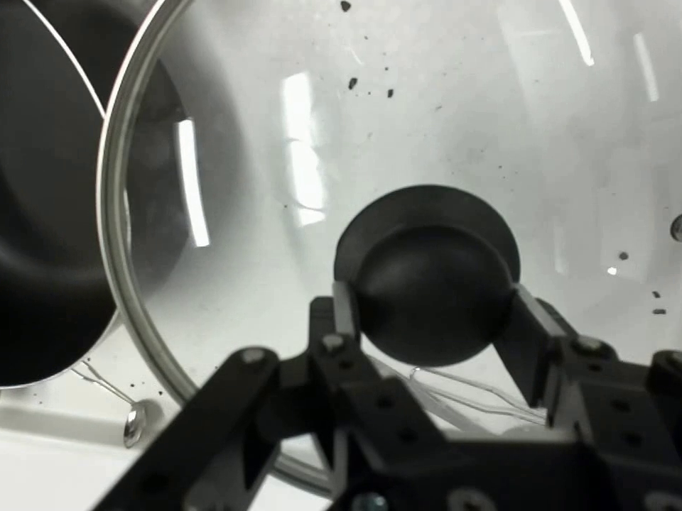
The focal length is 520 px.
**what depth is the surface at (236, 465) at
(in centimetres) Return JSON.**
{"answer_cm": 9.8}

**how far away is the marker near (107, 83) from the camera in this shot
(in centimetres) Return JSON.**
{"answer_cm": null}

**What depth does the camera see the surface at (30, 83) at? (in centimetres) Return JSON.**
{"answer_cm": 34.2}

